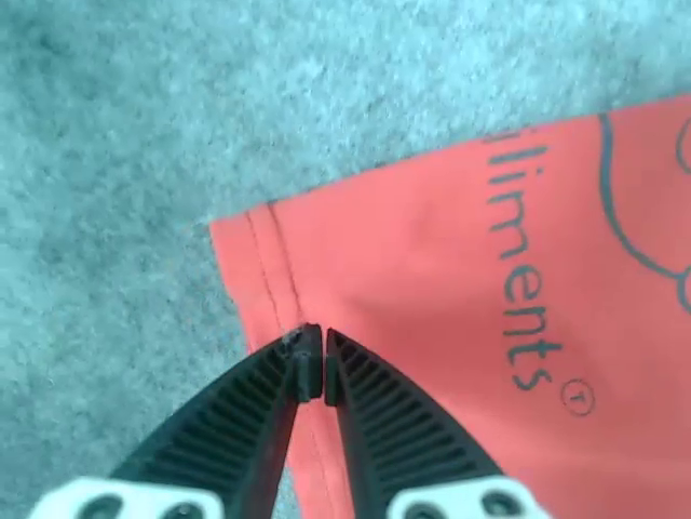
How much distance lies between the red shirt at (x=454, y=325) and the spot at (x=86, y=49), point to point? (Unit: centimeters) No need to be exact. 14 centimeters
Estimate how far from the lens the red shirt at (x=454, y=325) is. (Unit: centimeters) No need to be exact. 15 centimeters
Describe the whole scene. A piece of red fabric with a stitched hem and dark printed lettering and curved lines lies on a mottled blue-grey surface. The black ribbed fingers of a gripper, with white parts at their base, reach in from the bottom over the fabric's hem.
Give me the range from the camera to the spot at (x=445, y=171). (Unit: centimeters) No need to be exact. 15 centimeters
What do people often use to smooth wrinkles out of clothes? An iron
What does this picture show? A gripper with black fingers is positioned over the hemmed edge of a red printed cloth on a blue-grey surface.
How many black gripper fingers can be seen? Two
